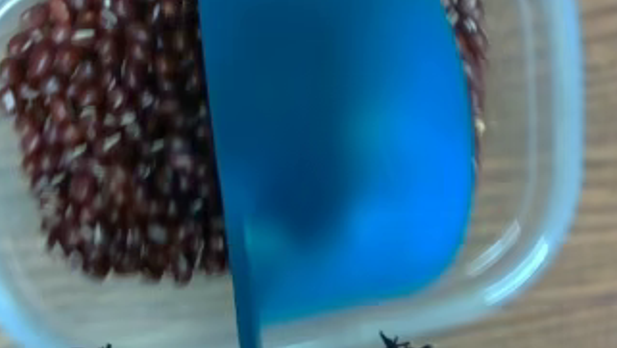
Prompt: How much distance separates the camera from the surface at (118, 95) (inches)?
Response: 6.2

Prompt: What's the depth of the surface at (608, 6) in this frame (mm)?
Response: 234

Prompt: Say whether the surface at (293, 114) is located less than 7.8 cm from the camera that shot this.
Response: No

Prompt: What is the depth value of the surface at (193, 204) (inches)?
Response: 6.8

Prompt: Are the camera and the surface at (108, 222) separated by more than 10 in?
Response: No

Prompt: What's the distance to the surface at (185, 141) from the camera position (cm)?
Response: 16.7

